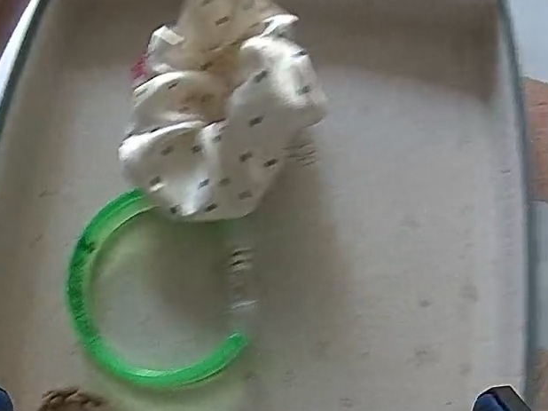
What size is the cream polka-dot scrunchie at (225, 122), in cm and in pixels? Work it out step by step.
Physical span ≈ 8.4 cm
Opposite edges: (146, 193), (281, 12)
Span in the image = √((281 − 146)² + (193 − 12)²) = 226 px
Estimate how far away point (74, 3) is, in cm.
24.4
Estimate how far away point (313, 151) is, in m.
0.224
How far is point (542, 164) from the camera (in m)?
0.221
